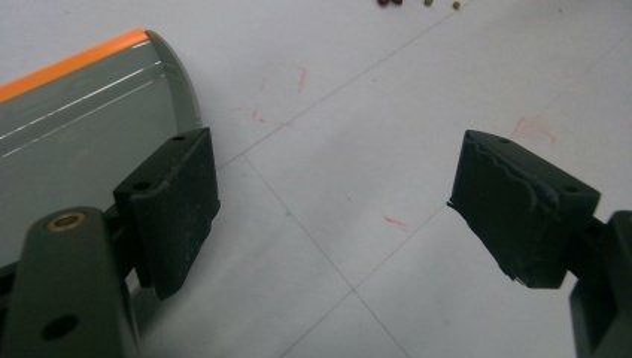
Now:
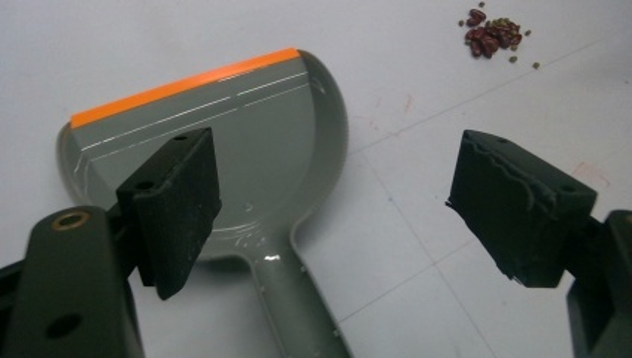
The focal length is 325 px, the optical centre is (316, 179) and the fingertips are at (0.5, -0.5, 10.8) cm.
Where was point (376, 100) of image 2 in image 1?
[260, 82]
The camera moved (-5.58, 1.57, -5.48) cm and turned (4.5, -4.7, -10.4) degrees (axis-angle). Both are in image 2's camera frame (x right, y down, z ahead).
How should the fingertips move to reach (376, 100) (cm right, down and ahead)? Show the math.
In image 1: (260, 82)
Lens distortion: small
Without the rotation = (260, 82) rotated by (-4.5, 4.7, 10.4) degrees = (303, 104)
Parallax in x = 303 - 376 = -73 px
Pixels from centre = 303 - 316 = -13 px
Depth = (focal length * move right - pixels from centre * move ahead) / parallax = (325 * (-5.58) - (-13) * (-5.48)) / (-73) = (-1813.5 - 71.24) / (-73) = -1884.74 / (-73) = 25.8 cm
Right of the camera = (x - centre x) * depth / focal length = (376 - 316) * 25.8 / 325 = 4.8 cm
Down from the camera = (y - centre y) * depth / focal length = (100 - 179) * 25.8 / 325 = -6.3 cm
Offset = (right, down, depth) - fingertips = (4.8, -6.3, 25.8) - (0.5, -0.5, 10.8) = (4.3, -5.8, 15.0) cm
Is that point where the fingertips would close? no
